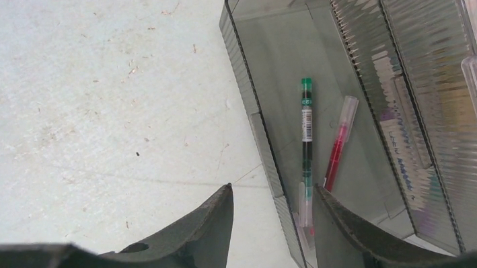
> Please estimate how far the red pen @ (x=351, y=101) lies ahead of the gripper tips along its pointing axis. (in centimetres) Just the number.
13.9
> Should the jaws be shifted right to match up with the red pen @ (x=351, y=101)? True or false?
true
